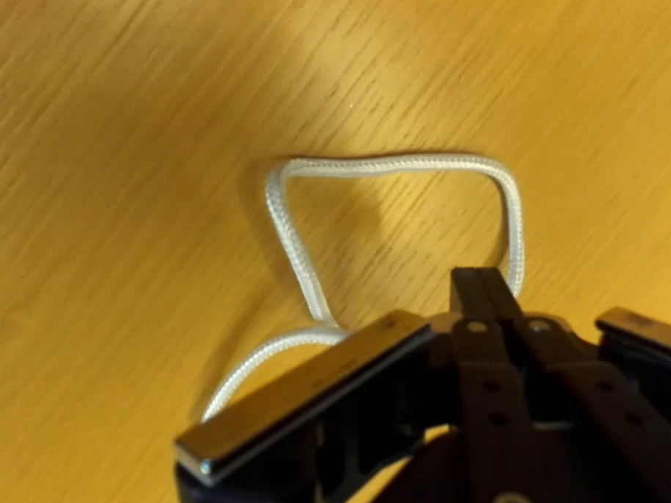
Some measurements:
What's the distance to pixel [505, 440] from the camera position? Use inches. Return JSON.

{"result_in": 3}

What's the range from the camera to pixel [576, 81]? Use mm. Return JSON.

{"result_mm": 205}

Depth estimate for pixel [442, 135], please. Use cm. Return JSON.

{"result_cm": 20}

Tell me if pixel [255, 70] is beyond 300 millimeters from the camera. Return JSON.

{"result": false}

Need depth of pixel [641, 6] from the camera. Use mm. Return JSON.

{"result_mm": 202}

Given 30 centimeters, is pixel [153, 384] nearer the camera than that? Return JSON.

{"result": true}

